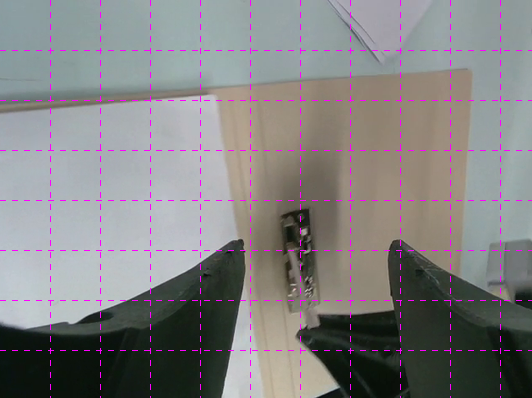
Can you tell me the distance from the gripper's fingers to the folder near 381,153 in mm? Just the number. 205
